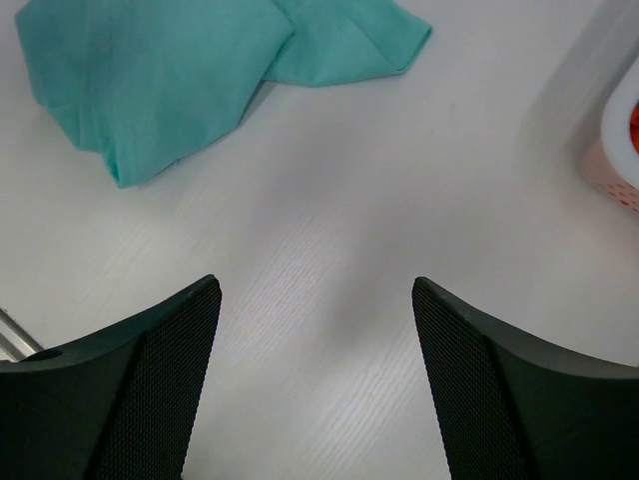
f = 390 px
**Question:** The teal cloth at (143,80): how far in front of the fingers, along the direction the hand points?
**Answer:** approximately 0.212 metres

**Question:** The teal cloth at (143,80), left or right of the fingertips, and how much?
**Answer:** 0.139 metres to the left

